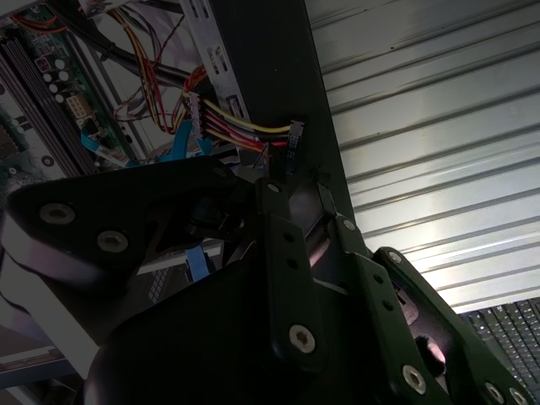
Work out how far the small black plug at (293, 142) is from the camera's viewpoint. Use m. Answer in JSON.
{"result_m": 0.145}
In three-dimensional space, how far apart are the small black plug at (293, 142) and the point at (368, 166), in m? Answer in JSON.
{"result_m": 0.231}
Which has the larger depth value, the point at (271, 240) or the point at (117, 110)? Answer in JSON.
{"result": "point at (117, 110)"}
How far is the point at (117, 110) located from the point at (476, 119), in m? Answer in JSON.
{"result_m": 0.345}
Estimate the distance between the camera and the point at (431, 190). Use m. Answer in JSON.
{"result_m": 0.370}
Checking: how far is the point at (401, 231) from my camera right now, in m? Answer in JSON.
{"result_m": 0.397}
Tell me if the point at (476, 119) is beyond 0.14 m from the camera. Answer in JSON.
{"result": true}
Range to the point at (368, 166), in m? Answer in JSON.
{"result_m": 0.355}
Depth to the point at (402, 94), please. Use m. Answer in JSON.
{"result_m": 0.317}
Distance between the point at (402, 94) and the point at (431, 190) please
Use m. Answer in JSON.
{"result_m": 0.117}
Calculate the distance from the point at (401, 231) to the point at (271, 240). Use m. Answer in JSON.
{"result_m": 0.350}
